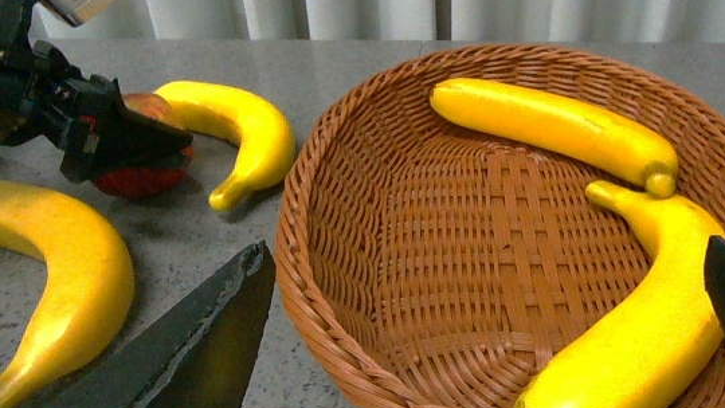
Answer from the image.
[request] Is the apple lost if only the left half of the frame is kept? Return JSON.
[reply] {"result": "no"}
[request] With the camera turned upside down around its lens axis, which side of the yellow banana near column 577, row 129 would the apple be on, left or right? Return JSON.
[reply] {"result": "right"}
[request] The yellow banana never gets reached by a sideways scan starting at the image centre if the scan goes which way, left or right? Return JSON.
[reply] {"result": "left"}
